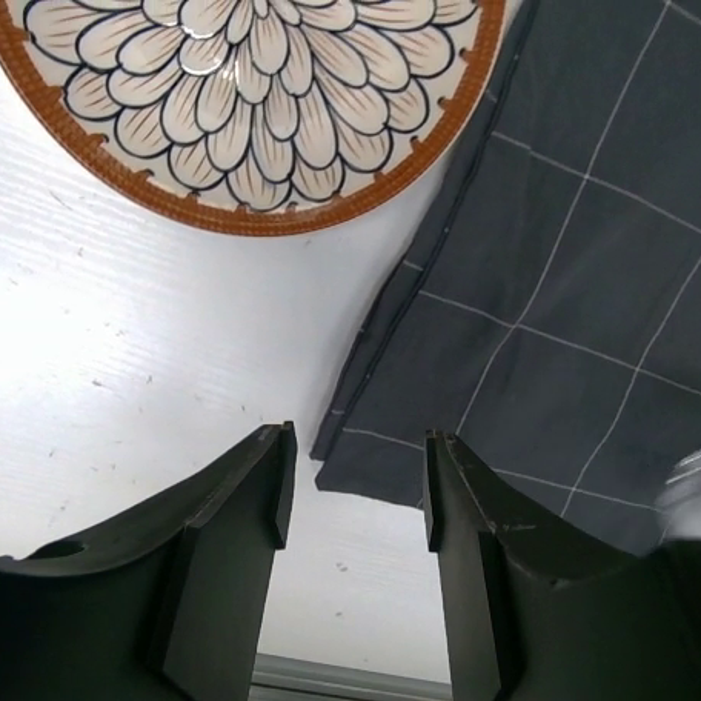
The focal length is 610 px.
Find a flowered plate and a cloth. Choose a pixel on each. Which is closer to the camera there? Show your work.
Flowered plate: at (245, 116), depth: about 27.0 cm
Cloth: at (634, 272), depth: about 34.5 cm
Comparison: 27.0 < 34.5
Answer: flowered plate
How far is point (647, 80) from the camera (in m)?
0.304
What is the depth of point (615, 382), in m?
0.372
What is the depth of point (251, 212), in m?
0.265
